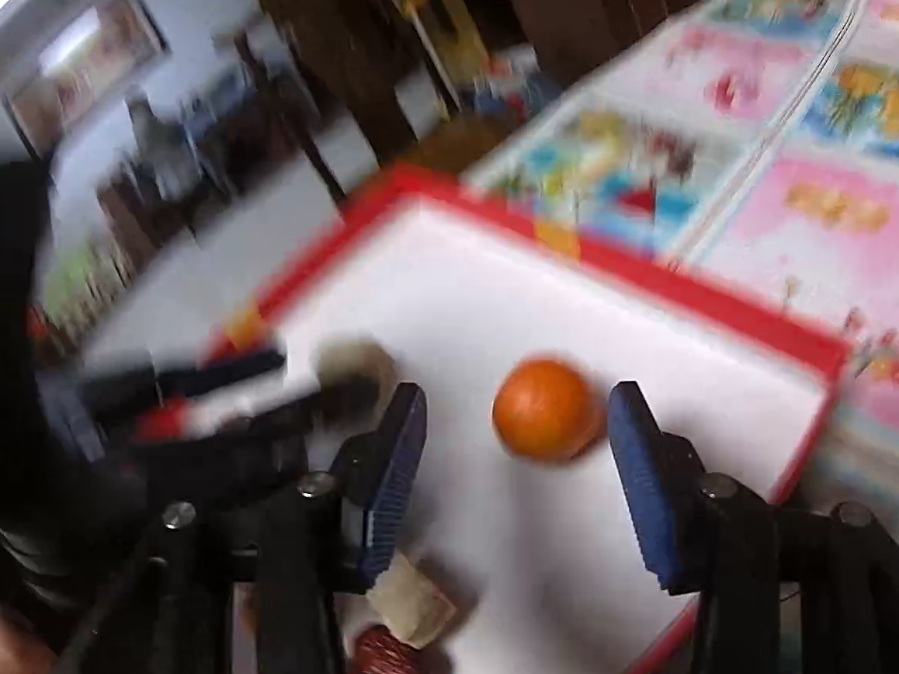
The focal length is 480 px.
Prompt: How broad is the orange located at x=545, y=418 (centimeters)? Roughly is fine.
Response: Probably around 3 centimeters.

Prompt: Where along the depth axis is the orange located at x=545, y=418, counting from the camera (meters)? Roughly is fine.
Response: Approximately 0.13 meters.

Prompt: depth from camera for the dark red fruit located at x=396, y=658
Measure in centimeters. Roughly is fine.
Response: It's about 10 centimeters away.

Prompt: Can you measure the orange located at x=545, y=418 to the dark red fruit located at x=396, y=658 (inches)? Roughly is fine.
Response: ~3 inches

